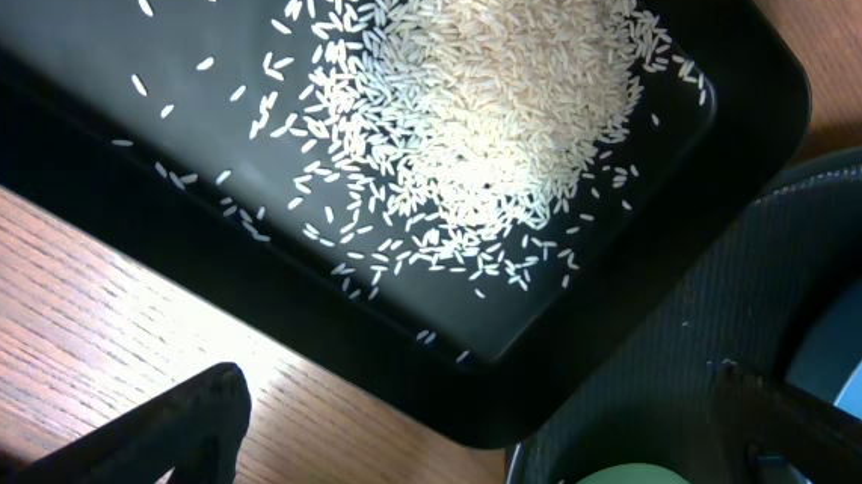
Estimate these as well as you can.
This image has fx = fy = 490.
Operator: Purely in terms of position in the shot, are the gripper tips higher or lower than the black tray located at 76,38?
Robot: The gripper tips are lower in the shot.
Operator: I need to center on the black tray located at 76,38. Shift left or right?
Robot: It's left for the black tray located at 76,38.
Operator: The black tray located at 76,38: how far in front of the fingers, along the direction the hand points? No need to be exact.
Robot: 0.10 metres ahead.
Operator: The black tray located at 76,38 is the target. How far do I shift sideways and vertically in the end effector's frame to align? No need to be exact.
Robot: Go 0.13 metres left and 0.05 metres up.
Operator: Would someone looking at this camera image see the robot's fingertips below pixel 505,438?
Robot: No.
